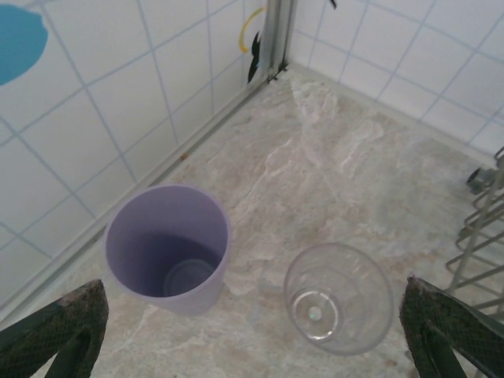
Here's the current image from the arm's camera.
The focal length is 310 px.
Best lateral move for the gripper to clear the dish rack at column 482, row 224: left.
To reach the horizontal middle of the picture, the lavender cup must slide right.
